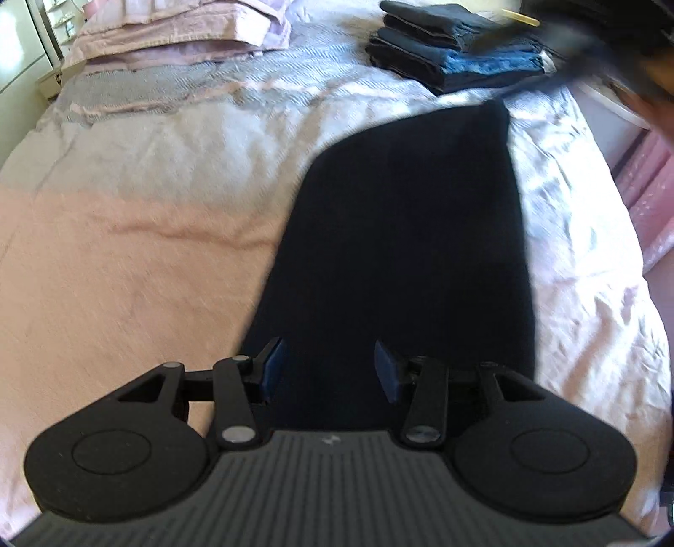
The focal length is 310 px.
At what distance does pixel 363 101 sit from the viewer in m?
0.42

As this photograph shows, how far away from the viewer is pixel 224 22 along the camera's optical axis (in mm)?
445

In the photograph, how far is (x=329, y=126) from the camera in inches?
15.61

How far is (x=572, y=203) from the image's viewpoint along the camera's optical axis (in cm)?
30.4

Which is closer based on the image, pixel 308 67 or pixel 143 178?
pixel 143 178

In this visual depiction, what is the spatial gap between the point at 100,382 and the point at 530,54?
2.913 feet

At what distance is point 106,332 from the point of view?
0.27 meters

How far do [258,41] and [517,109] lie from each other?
0.50 metres

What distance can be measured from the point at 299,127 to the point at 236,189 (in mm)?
133

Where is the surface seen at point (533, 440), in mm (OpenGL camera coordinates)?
(43, -37, -50)

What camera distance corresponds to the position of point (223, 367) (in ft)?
0.30

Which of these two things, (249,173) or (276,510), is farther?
(249,173)

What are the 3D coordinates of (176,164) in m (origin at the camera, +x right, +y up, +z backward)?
(-0.228, 0.151, -0.385)

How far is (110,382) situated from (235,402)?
27.2 cm

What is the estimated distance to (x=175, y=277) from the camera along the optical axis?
0.967 feet

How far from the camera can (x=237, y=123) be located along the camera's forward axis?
16.56 inches

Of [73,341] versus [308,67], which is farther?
[308,67]

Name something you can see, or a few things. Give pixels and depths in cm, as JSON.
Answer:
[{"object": "pink pillows", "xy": [177, 30], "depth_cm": 46.0}, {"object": "bed", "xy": [139, 261], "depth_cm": 30.8}]
